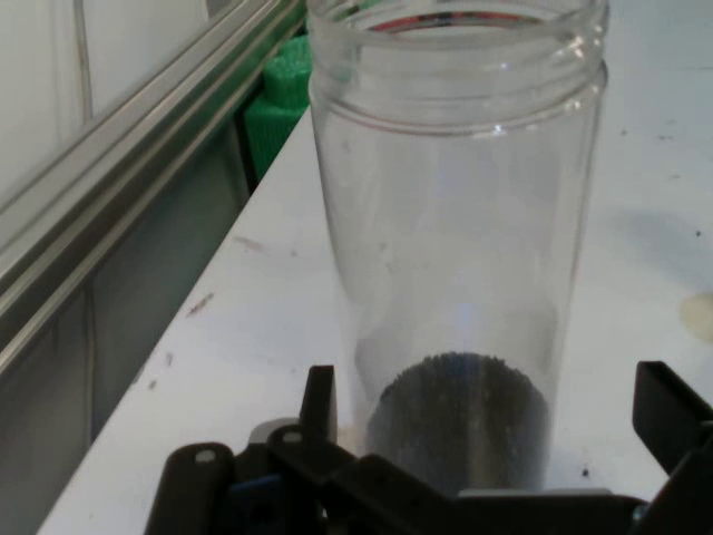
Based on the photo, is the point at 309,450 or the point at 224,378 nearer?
the point at 309,450

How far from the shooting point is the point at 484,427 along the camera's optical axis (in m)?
0.186

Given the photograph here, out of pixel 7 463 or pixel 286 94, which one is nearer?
pixel 7 463

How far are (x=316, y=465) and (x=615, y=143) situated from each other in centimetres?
37.9

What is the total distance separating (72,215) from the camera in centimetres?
44.8

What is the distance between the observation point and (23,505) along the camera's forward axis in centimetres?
52.1

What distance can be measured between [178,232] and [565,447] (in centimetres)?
54.4

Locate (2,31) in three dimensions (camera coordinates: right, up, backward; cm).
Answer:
(-24.7, 16.5, -47.4)

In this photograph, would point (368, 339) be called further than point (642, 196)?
No

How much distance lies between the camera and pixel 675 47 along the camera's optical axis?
1.820ft

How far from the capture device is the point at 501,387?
0.180 metres

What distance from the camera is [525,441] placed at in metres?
0.200

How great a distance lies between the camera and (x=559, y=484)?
0.248 meters

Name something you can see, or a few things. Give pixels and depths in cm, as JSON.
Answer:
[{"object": "jar", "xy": [457, 222], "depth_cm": 14.7}]

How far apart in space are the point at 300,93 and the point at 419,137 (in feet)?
1.975

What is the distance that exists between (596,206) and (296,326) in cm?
18.6

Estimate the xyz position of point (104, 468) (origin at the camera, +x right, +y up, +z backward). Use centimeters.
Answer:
(-9.9, -7.9, -26.7)

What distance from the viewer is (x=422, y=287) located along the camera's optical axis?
15.9 centimetres
